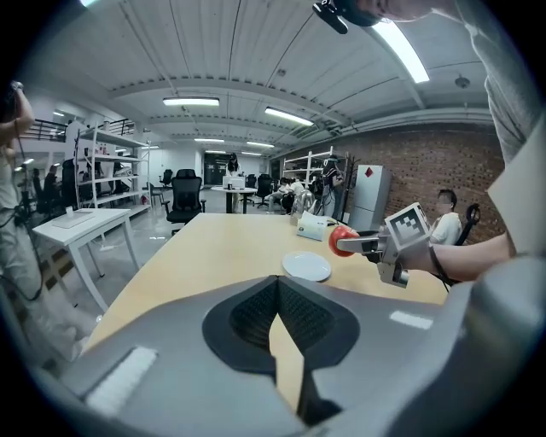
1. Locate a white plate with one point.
(305,267)
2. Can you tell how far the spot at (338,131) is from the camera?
around 2.82 metres
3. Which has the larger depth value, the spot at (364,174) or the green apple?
not visible
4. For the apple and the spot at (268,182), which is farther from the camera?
the spot at (268,182)
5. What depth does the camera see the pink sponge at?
no pink sponge in this image
